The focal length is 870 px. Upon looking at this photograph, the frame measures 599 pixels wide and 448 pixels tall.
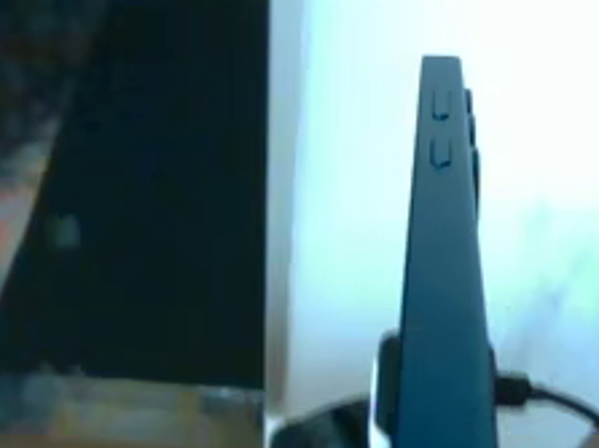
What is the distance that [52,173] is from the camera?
0.780m

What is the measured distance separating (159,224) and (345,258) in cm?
16.6

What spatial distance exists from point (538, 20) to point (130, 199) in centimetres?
39.7

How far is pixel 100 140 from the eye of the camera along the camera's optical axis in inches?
29.12

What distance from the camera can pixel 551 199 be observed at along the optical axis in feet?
2.245

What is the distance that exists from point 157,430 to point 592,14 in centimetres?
73.7

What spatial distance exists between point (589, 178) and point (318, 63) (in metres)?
0.228

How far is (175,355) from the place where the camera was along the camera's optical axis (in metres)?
0.988

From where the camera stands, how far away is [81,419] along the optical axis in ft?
3.523

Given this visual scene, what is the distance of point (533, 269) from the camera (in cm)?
76.2

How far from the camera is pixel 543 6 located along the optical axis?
540mm

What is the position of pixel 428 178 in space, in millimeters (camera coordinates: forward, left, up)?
(131, -20, 7)

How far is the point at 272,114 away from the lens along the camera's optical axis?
649 millimetres

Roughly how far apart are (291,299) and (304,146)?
0.220m

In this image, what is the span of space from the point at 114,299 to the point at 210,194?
0.208 metres

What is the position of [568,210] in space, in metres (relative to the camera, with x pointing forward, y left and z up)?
(0.690, -0.220, 0.012)

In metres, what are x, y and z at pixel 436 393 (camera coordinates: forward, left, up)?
(0.090, -0.015, -0.018)

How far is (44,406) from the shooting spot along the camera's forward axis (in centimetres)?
107.0
